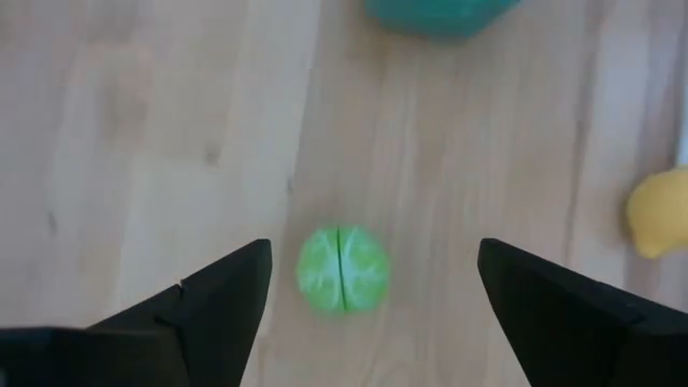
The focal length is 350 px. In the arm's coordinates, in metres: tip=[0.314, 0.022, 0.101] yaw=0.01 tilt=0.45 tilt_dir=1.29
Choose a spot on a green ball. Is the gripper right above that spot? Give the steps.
Green ball: pixel (342, 268)
Going straight down, the gripper lands at: (345, 243)
Gap right in the image: about -0.002 m
Gap up in the image: about -0.013 m
Image right, in the arm's axes = (cos(yaw), sin(yaw)) = (cos(0.01), sin(0.01)) = (1.000, 0.010)
Image up, in the arm's axes = (-sin(yaw), cos(yaw)) = (-0.010, 1.000)
Move = gap right * image right + gap up * image up = -0.002 * (1.000, 0.010) + (-0.013) * (-0.010, 1.000) = (-0.002, -0.013) m
Target = tip + move = (0.314, 0.022) + (-0.002, -0.013) = (0.312, 0.009) m
Distance to move = sqrt((-0.002)^2 + (-0.013)^2) = 0.013 m
Lined up (within 0.02 m)? 0.013 < 0.02, so yes
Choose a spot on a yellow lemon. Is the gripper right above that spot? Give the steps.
Yellow lemon: pixel (658, 202)
Going straight down, the gripper lands at: (345, 243)
Gap right in the image: about 0.203 m
Gap up in the image: about 0.023 m
Image right, in the arm's axes = (cos(yaw), sin(yaw)) = (cos(0.01), sin(0.01)) = (1.000, 0.010)
Image up, in the arm's axes = (-sin(yaw), cos(yaw)) = (-0.010, 1.000)
Move = gap right * image right + gap up * image up = 0.203 * (1.000, 0.010) + 0.023 * (-0.010, 1.000) = (0.203, 0.025) m
Target = tip + move = (0.314, 0.022) + (0.203, 0.025) = (0.517, 0.047) m
Distance to move = sqrt(0.203^2 + 0.025^2) = 0.205 m
Lined up (within 0.02 m)? 0.205 >= 0.02, so no
